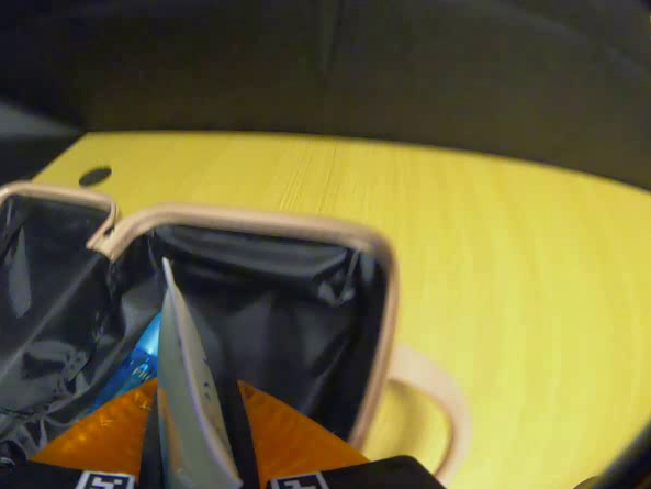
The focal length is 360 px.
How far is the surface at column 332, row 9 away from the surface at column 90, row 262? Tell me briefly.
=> Roughly 348 mm in a straight line.
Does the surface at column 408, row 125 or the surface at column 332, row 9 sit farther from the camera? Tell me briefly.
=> That would be the surface at column 408, row 125.
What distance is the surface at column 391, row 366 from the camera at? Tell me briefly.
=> The surface at column 391, row 366 sits about 187 mm away.
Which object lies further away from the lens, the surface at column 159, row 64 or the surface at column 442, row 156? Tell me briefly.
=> The farther one is the surface at column 442, row 156.
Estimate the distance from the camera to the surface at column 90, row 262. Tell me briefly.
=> It's 222 mm away.
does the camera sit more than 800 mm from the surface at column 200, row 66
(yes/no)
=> no
